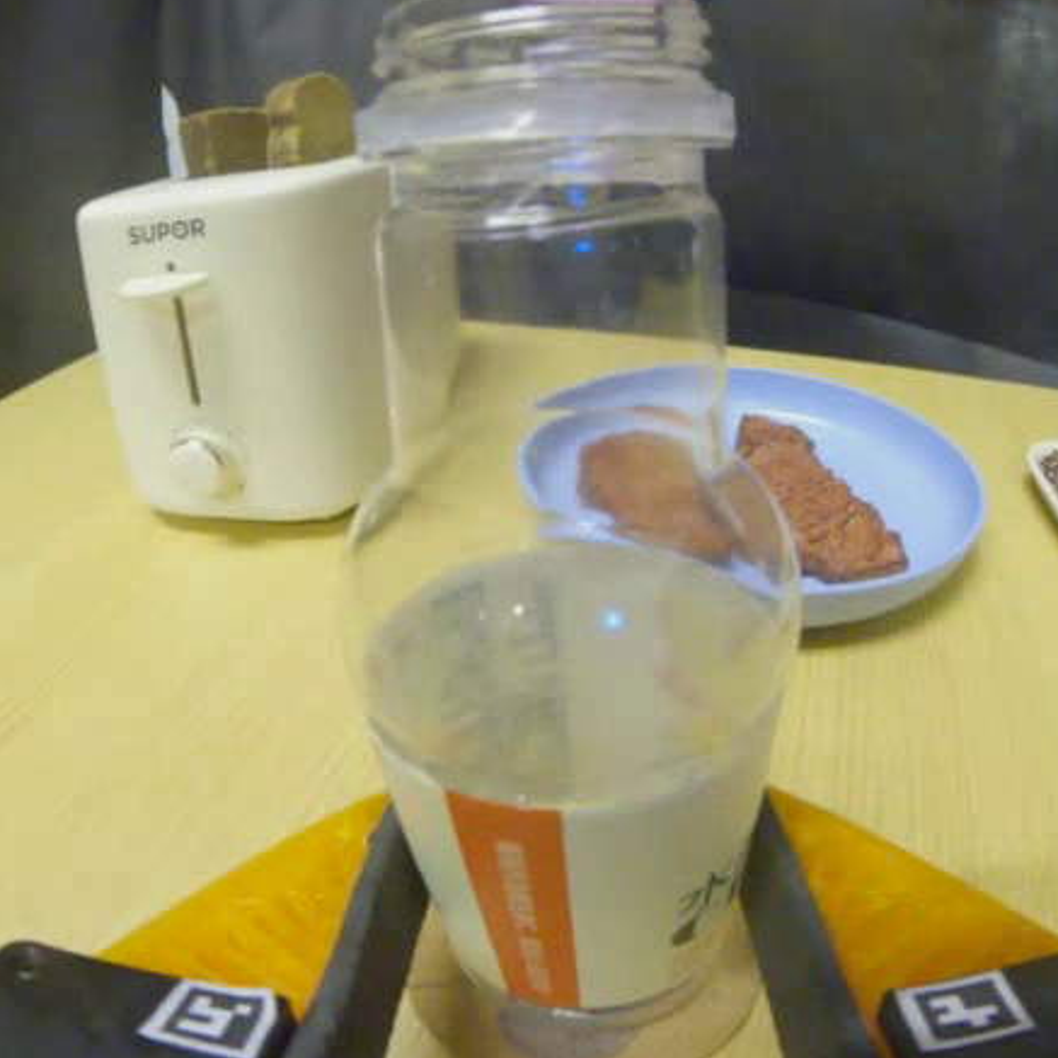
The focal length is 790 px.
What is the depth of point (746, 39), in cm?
54.5
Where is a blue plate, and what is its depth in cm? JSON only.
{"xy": [904, 468], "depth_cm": 34.9}
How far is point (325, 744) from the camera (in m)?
0.223
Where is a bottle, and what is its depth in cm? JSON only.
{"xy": [570, 541], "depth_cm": 8.5}
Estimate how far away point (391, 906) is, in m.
0.106
